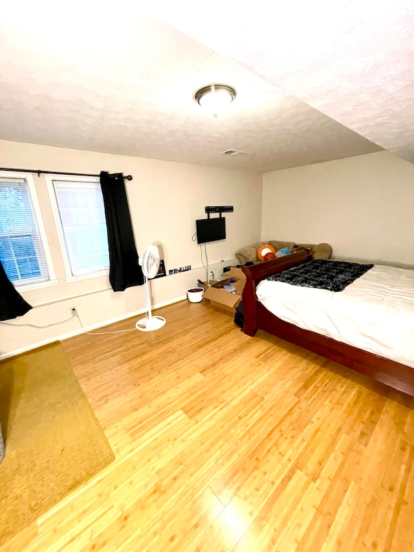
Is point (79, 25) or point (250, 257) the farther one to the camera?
point (250, 257)

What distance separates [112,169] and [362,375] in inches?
148

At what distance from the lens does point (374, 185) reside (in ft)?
11.9

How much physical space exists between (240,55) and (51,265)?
9.48 ft

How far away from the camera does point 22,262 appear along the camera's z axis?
2562 millimetres

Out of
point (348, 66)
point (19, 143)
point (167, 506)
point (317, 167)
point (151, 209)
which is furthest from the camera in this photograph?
point (317, 167)

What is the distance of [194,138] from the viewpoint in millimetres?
2537

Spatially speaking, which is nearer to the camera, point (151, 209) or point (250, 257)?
point (151, 209)

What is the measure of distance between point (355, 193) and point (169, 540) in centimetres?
475

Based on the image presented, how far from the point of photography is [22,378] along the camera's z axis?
225cm

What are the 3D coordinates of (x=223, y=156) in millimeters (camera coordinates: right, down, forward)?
(253, -1825, 3385)

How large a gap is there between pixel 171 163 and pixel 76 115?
5.95ft

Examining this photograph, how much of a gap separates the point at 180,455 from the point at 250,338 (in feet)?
4.97

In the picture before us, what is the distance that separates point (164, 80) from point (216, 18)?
1.03 metres

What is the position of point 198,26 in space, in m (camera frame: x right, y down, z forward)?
(-0.03, -0.74, 0.66)

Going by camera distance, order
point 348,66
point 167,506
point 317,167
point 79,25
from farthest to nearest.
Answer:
point 317,167 → point 167,506 → point 79,25 → point 348,66

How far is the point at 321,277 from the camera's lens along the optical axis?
8.36 feet

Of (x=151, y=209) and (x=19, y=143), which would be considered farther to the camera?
(x=151, y=209)

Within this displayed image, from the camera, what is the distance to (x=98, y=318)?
10.3 feet

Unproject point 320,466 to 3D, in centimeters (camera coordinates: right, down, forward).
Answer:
(71, 119, 137)

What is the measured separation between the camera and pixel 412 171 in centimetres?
326

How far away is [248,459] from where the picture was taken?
143 cm

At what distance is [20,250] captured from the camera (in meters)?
2.53
